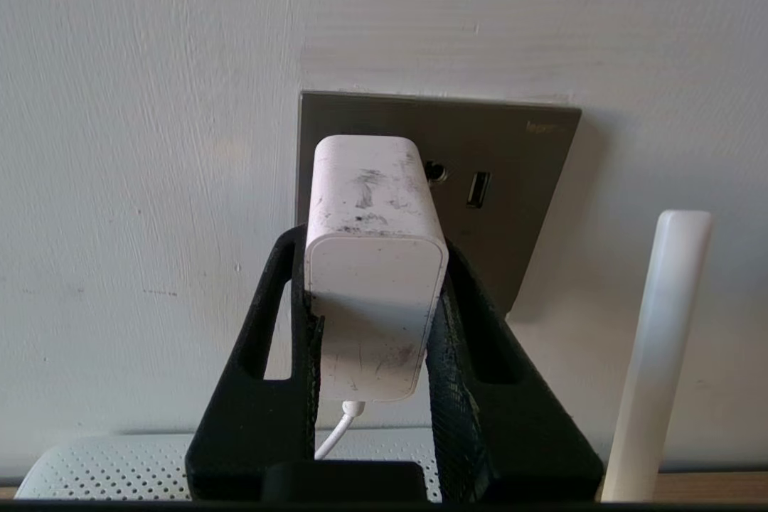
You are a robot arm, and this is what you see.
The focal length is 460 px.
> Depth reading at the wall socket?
5.7 in
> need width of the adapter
1.2 in
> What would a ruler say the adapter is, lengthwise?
2.8 in
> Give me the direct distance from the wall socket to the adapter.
2.8 in
